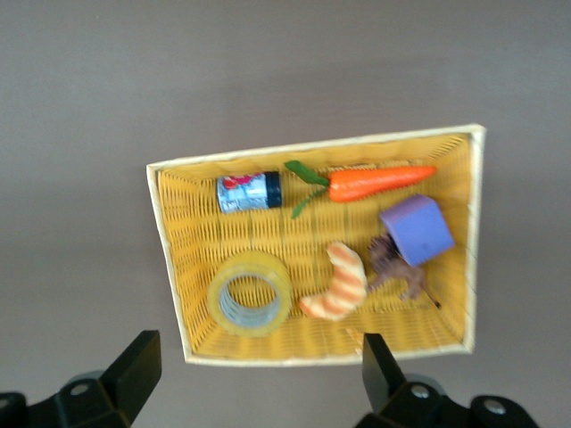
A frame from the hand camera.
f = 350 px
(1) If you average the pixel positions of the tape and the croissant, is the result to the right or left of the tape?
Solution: right
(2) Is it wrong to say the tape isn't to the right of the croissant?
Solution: no
